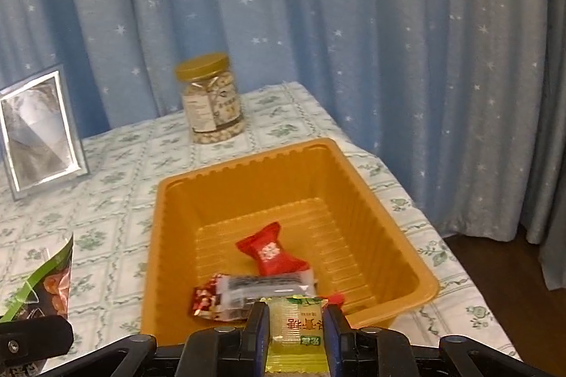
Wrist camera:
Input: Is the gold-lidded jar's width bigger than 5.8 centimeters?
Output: yes
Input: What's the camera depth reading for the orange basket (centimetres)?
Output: 42.1 centimeters
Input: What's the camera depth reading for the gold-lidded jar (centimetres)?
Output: 60.6 centimeters
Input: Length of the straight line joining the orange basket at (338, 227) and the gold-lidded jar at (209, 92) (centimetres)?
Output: 34.4 centimeters
